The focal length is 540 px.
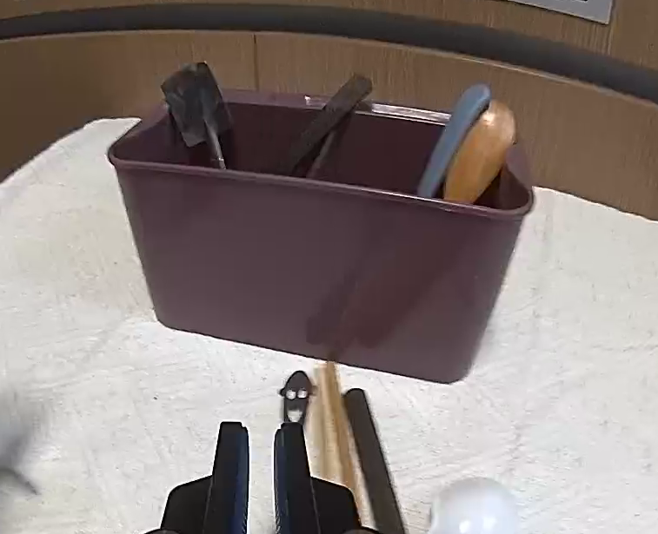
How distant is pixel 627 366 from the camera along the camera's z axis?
272mm

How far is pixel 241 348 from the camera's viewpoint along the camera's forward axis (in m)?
0.278

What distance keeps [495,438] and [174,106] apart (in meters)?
0.233

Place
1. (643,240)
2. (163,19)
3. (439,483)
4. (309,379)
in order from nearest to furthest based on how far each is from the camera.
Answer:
(439,483), (309,379), (643,240), (163,19)

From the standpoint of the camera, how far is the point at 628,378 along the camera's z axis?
0.873 feet

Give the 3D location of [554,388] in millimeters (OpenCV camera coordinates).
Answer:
(120, 62, 261)

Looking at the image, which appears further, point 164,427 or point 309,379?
point 309,379

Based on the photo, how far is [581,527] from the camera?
19.9 cm

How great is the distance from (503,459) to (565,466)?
0.105ft

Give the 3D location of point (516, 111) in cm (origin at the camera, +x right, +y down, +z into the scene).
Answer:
(15.3, -12.5, 40.1)

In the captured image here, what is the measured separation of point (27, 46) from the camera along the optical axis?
1.692 ft

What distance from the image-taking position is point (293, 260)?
0.235 meters

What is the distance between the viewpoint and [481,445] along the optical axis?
0.771 feet

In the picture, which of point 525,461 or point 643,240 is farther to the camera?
point 643,240

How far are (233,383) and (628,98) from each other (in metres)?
0.358

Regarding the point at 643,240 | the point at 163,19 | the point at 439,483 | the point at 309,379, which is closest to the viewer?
the point at 439,483

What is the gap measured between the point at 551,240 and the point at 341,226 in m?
0.214

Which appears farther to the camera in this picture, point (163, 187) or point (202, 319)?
point (202, 319)

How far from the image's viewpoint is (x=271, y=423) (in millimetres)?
243

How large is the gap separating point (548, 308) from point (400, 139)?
5.44 inches

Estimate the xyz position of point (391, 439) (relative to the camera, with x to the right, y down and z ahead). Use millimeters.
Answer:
(30, 79, 237)

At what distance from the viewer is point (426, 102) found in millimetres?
425

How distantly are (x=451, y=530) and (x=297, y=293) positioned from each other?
12.7cm
